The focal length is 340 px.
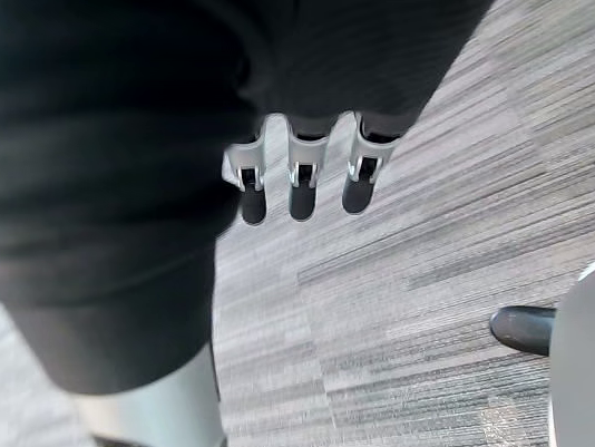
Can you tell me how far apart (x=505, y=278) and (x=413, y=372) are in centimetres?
21.7

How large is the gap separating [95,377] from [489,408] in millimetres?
620

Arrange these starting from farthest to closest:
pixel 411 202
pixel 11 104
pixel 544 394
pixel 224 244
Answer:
pixel 224 244 → pixel 411 202 → pixel 544 394 → pixel 11 104

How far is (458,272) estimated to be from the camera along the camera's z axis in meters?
0.57

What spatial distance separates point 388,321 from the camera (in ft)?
2.03

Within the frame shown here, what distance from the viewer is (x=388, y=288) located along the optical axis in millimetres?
630

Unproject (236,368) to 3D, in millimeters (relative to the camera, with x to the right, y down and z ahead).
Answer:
(-145, 347, 778)

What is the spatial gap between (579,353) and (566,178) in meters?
0.47

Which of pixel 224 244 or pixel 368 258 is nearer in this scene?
pixel 368 258

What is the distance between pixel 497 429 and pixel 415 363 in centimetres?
14.4

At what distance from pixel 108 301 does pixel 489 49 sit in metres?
0.75

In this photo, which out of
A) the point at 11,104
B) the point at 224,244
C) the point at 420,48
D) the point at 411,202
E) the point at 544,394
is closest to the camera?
the point at 11,104

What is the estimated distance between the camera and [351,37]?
0.191ft

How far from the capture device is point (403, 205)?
64.5 cm

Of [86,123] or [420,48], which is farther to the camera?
[420,48]

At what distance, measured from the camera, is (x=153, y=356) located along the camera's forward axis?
0.07 metres

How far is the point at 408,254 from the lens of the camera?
62.3 centimetres

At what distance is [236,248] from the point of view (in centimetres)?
84.5

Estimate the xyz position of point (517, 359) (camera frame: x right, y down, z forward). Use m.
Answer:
(0.333, 0.207, 0.511)

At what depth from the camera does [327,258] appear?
2.317ft

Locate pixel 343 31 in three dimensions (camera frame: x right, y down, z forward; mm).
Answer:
(7, -30, 56)

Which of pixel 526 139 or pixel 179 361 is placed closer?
pixel 179 361

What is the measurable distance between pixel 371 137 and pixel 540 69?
2.014 feet
